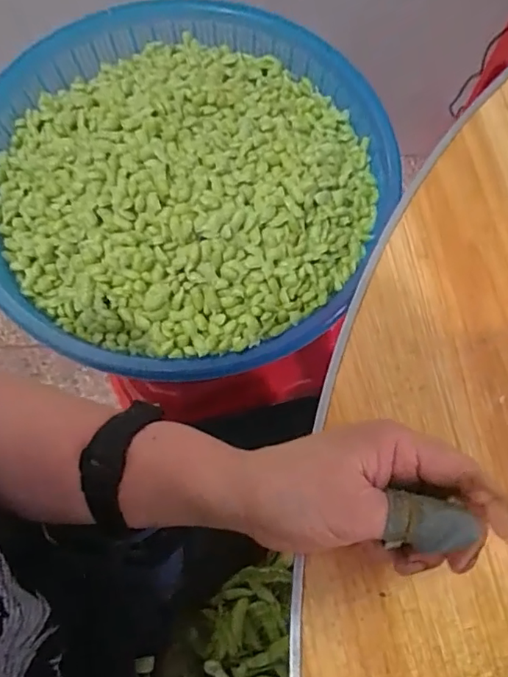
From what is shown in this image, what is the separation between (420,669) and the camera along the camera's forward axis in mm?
261

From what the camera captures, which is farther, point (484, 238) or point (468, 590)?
point (484, 238)

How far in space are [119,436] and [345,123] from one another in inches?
17.07

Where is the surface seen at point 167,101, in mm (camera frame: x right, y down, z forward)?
(-73, -204, 528)

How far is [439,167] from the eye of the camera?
0.388 meters

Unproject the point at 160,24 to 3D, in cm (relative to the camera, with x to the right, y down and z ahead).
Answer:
(-9.1, -31.6, 62.8)

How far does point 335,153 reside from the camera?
0.565 meters

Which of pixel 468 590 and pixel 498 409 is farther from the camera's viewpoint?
pixel 498 409

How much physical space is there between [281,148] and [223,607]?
0.439 metres

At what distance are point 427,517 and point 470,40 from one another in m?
0.985

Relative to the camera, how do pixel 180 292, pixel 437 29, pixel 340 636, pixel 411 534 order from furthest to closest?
pixel 437 29
pixel 180 292
pixel 340 636
pixel 411 534

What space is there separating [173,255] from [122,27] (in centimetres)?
29.1

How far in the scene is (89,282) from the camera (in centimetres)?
49.4

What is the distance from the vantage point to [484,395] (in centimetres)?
32.1

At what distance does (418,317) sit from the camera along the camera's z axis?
0.342m

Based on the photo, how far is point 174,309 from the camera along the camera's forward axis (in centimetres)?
48.4

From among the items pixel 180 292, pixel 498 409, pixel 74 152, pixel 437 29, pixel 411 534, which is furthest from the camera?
pixel 437 29

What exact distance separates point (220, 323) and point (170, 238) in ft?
0.268

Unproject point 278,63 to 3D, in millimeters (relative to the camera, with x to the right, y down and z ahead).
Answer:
(29, -282, 621)

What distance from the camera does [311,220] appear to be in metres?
0.501

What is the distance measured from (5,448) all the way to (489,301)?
30.5 cm

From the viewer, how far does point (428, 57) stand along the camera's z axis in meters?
1.011

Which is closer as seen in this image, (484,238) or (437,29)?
(484,238)
